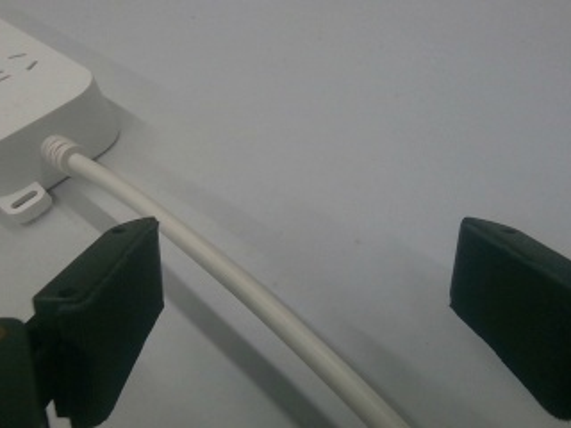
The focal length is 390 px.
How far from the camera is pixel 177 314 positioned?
0.133 m

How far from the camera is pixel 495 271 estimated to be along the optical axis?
3.27 inches

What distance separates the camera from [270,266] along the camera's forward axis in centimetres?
14.6

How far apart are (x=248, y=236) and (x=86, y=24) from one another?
0.216 meters

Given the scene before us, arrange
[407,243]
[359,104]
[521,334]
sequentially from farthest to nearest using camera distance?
1. [359,104]
2. [407,243]
3. [521,334]

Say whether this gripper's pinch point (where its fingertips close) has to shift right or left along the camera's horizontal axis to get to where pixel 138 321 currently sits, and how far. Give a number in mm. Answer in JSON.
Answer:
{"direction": "left", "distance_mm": 33}

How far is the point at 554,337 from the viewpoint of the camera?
0.231 feet

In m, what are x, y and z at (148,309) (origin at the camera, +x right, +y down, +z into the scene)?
(-0.030, 0.021, 0.084)

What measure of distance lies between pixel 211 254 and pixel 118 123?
112 mm

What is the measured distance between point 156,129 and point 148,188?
40 millimetres

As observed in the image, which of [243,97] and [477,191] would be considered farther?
[243,97]

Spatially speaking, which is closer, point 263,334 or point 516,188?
point 263,334

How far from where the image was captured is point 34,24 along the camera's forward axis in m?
0.262

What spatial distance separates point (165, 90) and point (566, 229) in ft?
0.657

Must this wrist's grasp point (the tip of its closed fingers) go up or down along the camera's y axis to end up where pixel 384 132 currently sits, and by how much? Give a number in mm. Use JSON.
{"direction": "up", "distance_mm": 46}

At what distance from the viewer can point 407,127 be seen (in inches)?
7.60

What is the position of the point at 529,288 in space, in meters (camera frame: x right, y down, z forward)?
(0.045, 0.014, 0.075)

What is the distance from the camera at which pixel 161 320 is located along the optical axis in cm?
13.2

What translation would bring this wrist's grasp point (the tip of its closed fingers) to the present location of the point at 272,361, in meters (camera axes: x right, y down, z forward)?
(-0.007, 0.041, 0.011)

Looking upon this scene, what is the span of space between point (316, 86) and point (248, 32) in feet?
0.237

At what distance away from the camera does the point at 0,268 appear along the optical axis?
143 mm

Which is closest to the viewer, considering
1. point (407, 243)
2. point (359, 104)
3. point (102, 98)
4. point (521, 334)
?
point (521, 334)

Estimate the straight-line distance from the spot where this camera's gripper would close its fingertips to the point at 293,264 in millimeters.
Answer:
36

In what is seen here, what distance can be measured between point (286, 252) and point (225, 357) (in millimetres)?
45

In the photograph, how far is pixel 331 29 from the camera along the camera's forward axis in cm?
25.1

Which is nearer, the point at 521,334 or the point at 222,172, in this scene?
the point at 521,334

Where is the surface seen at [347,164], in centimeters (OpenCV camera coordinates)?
(2.8, -2.2, 17.7)
